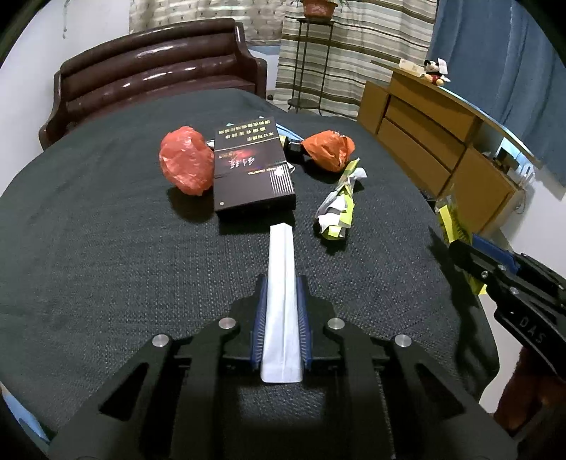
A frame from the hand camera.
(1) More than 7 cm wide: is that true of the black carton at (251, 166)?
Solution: no
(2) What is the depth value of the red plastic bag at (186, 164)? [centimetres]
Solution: 13
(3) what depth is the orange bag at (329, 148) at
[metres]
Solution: 0.17
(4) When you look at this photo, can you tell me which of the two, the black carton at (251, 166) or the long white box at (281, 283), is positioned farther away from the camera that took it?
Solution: black carton
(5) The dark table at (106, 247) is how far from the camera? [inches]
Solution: 5
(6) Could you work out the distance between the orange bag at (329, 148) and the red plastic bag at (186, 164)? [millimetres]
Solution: 112
